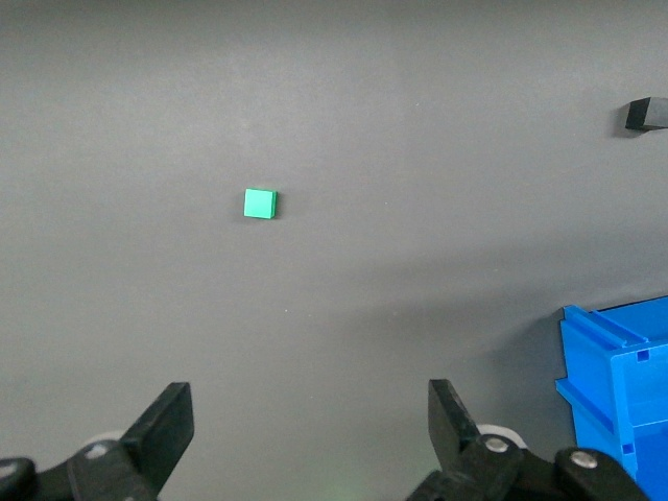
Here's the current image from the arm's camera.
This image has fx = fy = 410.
**Looking at this photo, would you say the black cube at pixel (647, 114) is nearer to the camera than point (62, 320)? Yes or no?**
yes

**If you stretched a string from the black cube at pixel (647, 114) straight to point (150, 52), how long would it be? Report lengths in centimetres. Roughly is fine. Tell me briefly.**
Straight-line distance, the black cube at pixel (647, 114) to point (150, 52): 64cm.

**If I'm looking through this camera, how far away is the green cube at pixel (259, 204)? Report lengths in centimetres. Roughly is fine. Use a full sentence.**
Measured from the camera, the green cube at pixel (259, 204) is 53cm away.

